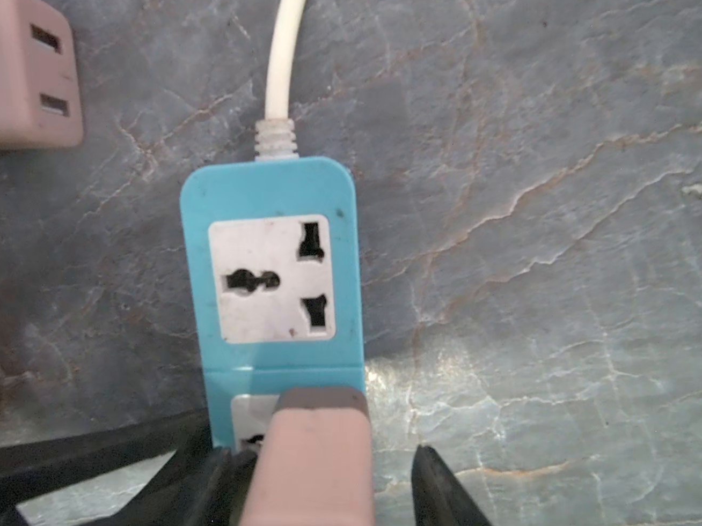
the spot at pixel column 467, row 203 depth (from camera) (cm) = 12.7
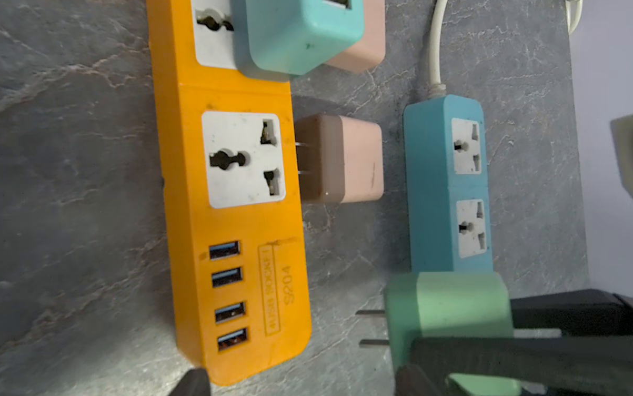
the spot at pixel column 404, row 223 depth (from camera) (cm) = 24.5
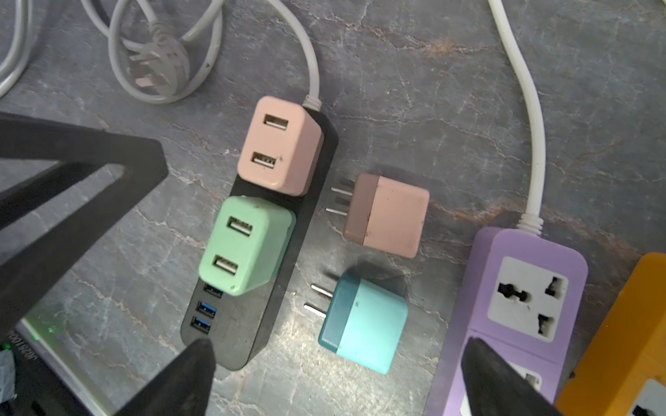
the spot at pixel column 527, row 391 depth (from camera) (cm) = 7.2
